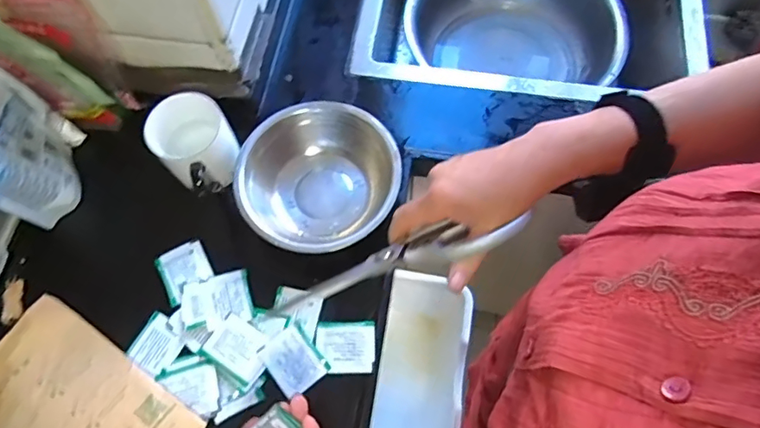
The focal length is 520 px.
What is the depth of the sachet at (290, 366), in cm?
51.7
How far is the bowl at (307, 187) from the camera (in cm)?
56.4
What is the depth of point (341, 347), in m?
0.521
